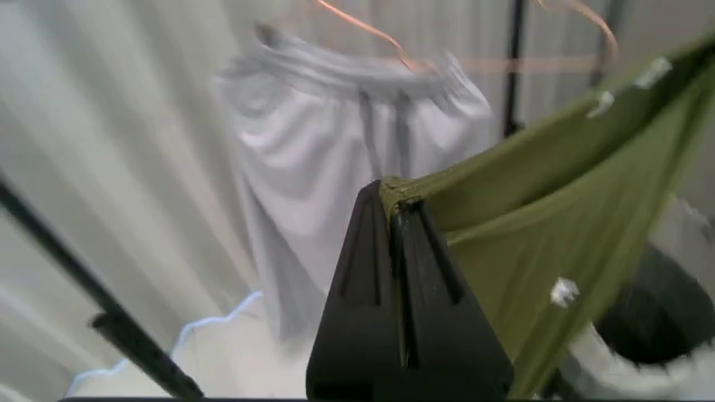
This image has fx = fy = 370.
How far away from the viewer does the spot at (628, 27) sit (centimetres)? About 124.4cm.
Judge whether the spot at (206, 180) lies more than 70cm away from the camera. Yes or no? Yes.
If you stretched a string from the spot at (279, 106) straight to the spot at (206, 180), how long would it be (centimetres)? About 67.3cm.
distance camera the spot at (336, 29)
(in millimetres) About 1011mm.
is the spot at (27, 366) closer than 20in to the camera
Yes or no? No.
